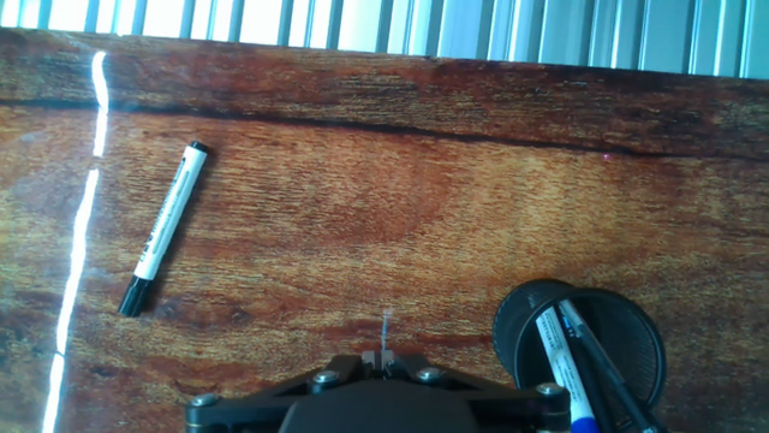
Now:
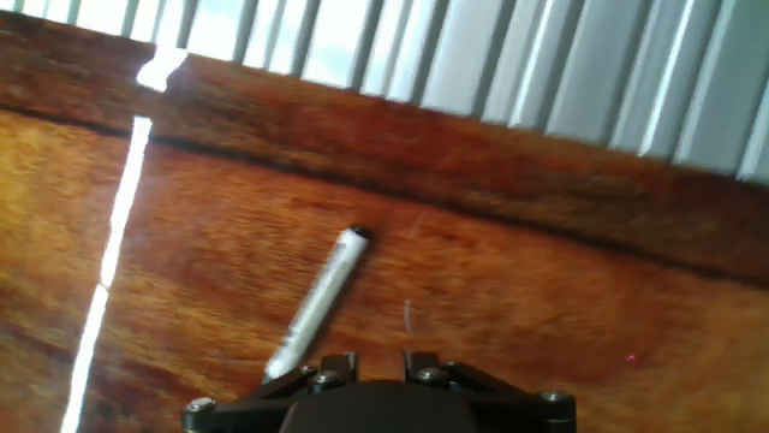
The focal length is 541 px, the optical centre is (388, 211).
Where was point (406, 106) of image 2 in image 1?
[226, 43]
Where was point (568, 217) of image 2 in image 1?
[362, 113]
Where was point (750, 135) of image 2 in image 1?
[484, 31]
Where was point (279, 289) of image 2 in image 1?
[140, 208]
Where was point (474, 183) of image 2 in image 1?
[286, 98]
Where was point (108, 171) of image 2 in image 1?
out of view
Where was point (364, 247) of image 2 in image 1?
[204, 160]
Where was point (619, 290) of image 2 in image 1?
[408, 163]
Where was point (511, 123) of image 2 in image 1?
[311, 43]
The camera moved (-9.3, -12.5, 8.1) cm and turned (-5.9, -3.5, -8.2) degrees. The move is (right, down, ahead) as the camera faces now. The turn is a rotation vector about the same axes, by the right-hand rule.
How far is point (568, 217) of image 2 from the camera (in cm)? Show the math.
Same point in image 1: (362, 113)
Lens distortion: small
Without the rotation = (362, 113) rotated by (5.9, 3.5, 8.2) degrees = (413, 54)
Shift in y = 54 - 217 = -163 px
Pixels from centre = 54 - 211 = -157 px
Depth = (focal length × move down - pixels from centre × move ahead) / shift = (541 × (-12.5) - (-157) × 8.1) / (-163) = (-6762.5 - (-1271.7)) / (-163) = -5490.8 / (-163) = 33.7 cm
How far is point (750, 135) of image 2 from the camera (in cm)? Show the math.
Same point in image 1: (484, 31)
Lens distortion: small
Without the rotation = (484, 31) rotated by (5.9, 3.5, 8.2) degrees = (553, -17)
Shift in x = 553 - 750 = -197 px
Pixels from centre = 553 - 388 = 165 px
Depth = (focal length × move right - pixels from centre × move ahead) / shift = (541 × (-9.3) - 165 × 8.1) / (-197) = (-5031.3 - 1336.5) / (-197) = -6367.8 / (-197) = 32.3 cm
